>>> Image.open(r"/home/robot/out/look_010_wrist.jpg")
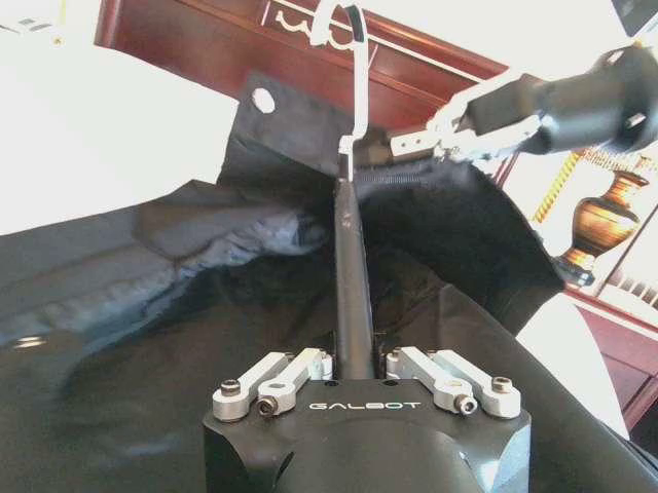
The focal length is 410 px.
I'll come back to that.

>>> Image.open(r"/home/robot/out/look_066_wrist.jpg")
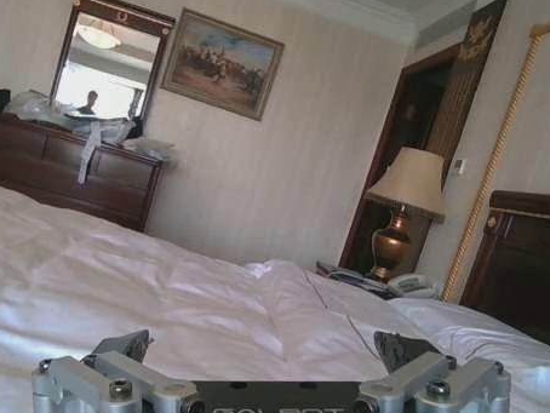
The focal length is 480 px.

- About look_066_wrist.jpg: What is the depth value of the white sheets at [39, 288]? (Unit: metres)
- The depth is 0.85 metres.
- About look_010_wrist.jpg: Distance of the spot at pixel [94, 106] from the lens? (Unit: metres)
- Approximately 0.82 metres.
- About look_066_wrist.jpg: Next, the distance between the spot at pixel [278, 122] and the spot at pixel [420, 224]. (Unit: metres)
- About 1.51 metres apart.
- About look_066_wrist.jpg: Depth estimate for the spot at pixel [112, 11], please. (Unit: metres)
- Somewhere near 3.46 metres.
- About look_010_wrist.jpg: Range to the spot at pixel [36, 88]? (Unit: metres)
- Close to 0.84 metres.
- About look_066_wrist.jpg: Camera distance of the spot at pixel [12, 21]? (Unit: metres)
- 3.38 metres or so.
